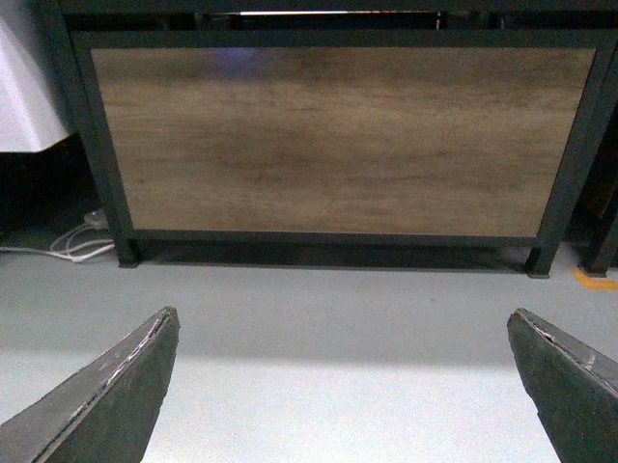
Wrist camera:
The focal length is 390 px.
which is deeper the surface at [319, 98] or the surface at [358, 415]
The surface at [319, 98]
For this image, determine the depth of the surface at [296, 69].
About 72.6 cm
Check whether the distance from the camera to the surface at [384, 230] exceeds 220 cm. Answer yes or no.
No
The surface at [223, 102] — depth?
About 76.3 cm
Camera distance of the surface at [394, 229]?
About 89.8 cm
